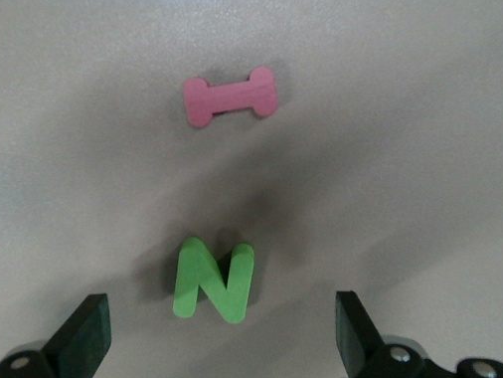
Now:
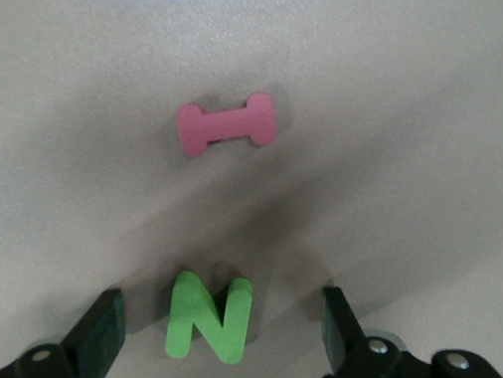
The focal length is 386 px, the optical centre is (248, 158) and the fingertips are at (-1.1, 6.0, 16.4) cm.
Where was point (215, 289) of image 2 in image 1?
[220, 252]
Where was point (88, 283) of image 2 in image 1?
[93, 263]
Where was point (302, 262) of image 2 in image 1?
[302, 229]
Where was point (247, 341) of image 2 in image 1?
[249, 303]
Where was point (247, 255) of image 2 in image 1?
[249, 221]
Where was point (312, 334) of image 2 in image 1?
[311, 299]
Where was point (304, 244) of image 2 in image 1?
[305, 212]
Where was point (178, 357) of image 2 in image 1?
[185, 317]
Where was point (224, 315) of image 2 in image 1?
[227, 278]
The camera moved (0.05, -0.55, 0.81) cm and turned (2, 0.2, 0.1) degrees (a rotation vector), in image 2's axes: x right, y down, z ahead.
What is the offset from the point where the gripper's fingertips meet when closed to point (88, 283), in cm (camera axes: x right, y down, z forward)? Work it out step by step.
Same point in image 1: (93, 263)
Lens distortion: small
With the camera's turn undone = (93, 263) rotated by (-2, -0.2, -0.1) degrees = (90, 278)
Disparity in y = 278 - 283 = -5 px, too small to triangulate
Estimated depth ≈ 14.4 cm
Right of the camera = (x - centre x) · depth / focal length = (88 - 248) · 14.4 / 386 = -6.0 cm
Down from the camera = (y - centre y) · depth / focal length = (283 - 158) · 14.4 / 386 = 4.7 cm
Offset = (right, down, depth) - fingertips = (-6.0, 4.7, 14.4) - (-1.1, 6.0, 16.4) = (-4.9, -1.3, -2.0) cm
Between the fingers? maybe
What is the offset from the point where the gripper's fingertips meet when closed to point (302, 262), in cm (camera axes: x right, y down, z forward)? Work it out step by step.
Same point in image 1: (302, 229)
Lens distortion: small
With the camera's turn undone = (302, 229) rotated by (-2, -0.2, -0.1) degrees = (301, 243)
Disparity in y = 243 - 262 = -19 px
Pixels from centre = 243 - 158 = 85 px
Depth = (focal length · move down - pixels from centre · move ahead) / disparity = (386 · (-0.55) - 85 · 0.81) / (-19) = (-212.3 - 68.85) / (-19) = -281.15 / (-19) = 14.8 cm
Right of the camera = (x - centre x) · depth / focal length = (302 - 248) · 14.8 / 386 = 2.1 cm
Down from the camera = (y - centre y) · depth / focal length = (262 - 158) · 14.8 / 386 = 4.0 cm
Offset = (right, down, depth) - fingertips = (2.1, 4.0, 14.8) - (-1.1, 6.0, 16.4) = (3.2, -2.0, -1.6) cm
Between the fingers? no
